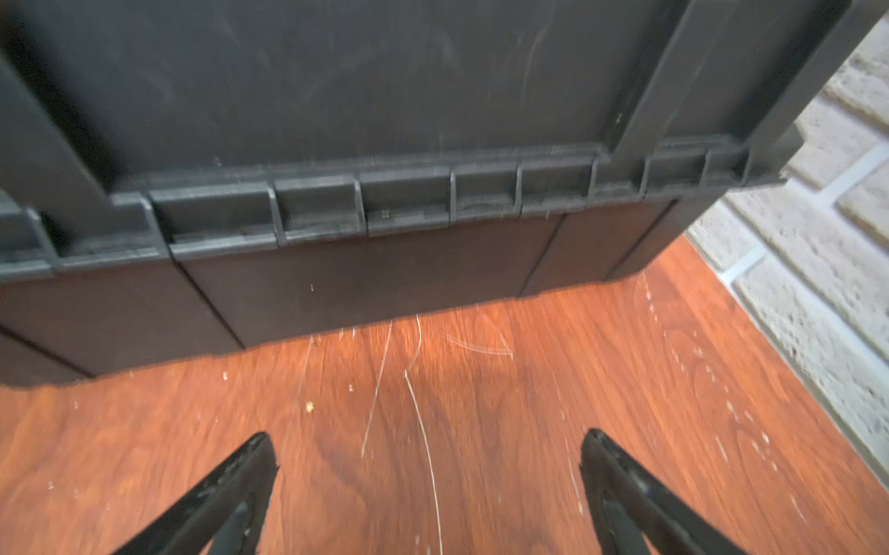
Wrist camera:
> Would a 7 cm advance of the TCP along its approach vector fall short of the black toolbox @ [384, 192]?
No
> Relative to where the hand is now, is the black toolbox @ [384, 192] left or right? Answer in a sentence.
To line up with the black toolbox @ [384, 192], the gripper must shift left.
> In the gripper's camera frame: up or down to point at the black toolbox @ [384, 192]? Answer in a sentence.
To point right at the black toolbox @ [384, 192], the image-frame shift for the gripper is up.
